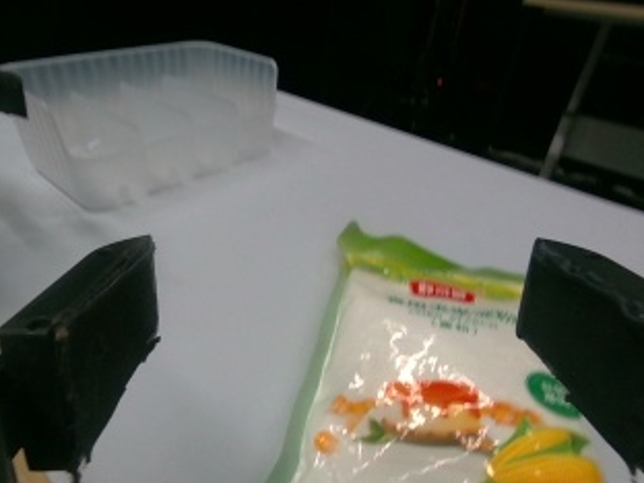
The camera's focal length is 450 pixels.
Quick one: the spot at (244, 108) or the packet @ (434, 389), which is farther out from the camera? spot at (244, 108)
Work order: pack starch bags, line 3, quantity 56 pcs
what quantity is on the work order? 56 pcs
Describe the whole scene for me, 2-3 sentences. Two black gripper fingers frame a white tabletop, with a white and green food packet lying between them in the foreground. A translucent plastic container sits further back on the left. The background is dark, with a table or stand partly visible at the upper right.
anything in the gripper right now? No, nothing gripped
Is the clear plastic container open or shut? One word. Open
